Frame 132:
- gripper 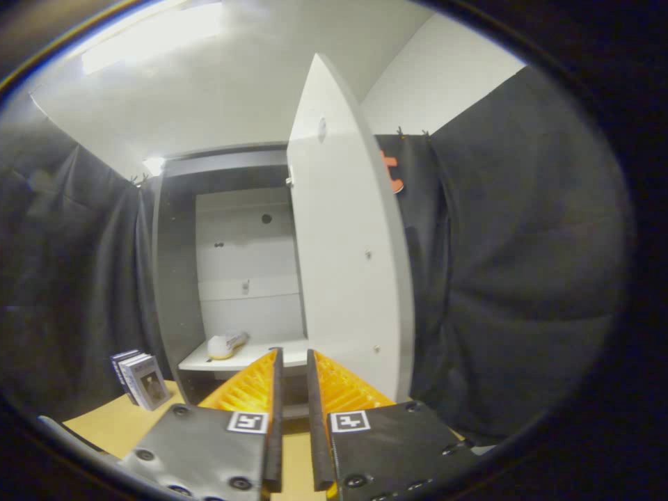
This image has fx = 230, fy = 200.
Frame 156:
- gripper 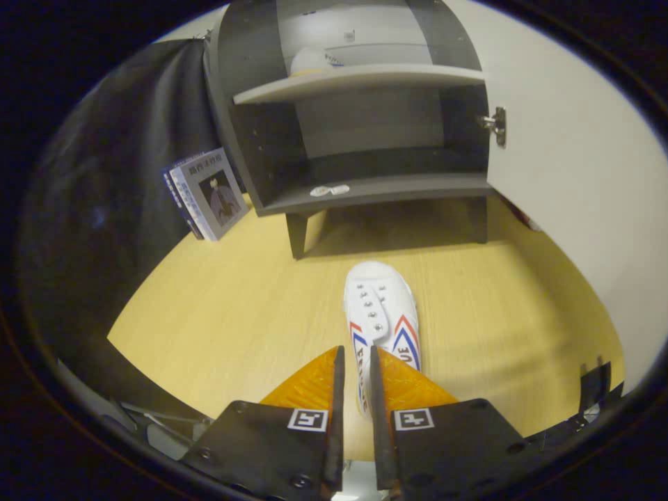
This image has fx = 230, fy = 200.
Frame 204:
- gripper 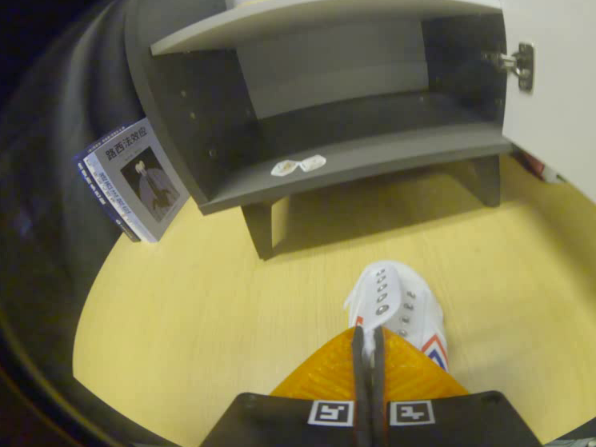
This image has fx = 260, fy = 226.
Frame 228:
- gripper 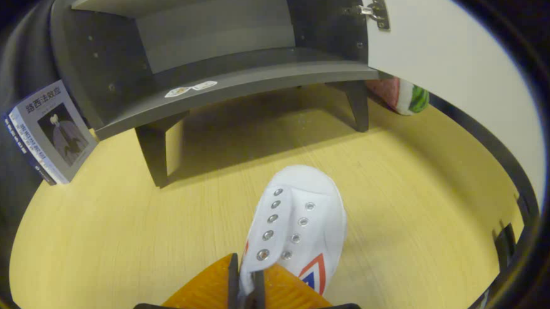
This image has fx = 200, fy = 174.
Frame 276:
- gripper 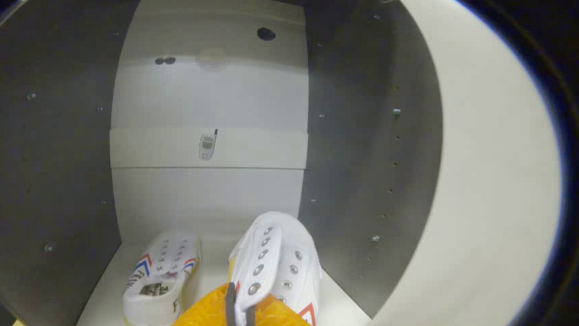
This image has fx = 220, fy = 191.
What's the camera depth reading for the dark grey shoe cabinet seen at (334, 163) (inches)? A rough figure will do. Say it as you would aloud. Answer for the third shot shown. ten inches
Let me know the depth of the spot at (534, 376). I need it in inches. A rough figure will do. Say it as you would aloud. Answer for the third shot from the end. five inches
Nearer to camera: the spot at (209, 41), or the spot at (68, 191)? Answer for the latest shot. the spot at (68, 191)
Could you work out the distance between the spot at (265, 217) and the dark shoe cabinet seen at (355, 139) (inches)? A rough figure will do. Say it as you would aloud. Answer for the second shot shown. thirteen inches
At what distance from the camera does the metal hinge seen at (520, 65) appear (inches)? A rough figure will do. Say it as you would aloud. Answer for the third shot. five inches
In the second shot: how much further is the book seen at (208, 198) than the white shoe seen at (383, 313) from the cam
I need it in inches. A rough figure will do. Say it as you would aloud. twelve inches
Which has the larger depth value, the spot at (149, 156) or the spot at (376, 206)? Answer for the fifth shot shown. the spot at (149, 156)
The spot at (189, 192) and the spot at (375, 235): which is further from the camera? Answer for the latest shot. the spot at (189, 192)
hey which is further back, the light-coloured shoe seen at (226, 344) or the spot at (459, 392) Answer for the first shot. the spot at (459, 392)
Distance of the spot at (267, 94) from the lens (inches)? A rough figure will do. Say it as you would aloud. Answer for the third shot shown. seventeen inches
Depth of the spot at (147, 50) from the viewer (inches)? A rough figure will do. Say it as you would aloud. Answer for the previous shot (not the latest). thirteen inches
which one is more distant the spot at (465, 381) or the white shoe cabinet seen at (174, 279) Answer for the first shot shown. the spot at (465, 381)
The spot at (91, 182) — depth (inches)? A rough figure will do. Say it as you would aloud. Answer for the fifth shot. eight inches
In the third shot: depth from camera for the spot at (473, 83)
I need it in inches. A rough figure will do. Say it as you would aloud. ten inches
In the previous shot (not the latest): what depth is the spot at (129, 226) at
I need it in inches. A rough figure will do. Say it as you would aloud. eight inches
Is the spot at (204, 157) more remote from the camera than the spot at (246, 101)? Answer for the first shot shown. no
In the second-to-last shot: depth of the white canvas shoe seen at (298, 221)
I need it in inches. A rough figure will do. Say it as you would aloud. six inches
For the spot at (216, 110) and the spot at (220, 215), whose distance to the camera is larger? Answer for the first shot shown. the spot at (216, 110)
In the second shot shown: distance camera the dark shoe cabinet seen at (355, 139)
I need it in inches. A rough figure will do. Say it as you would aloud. nineteen inches
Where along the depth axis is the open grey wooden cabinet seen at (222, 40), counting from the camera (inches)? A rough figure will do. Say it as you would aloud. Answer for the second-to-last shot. fifteen inches
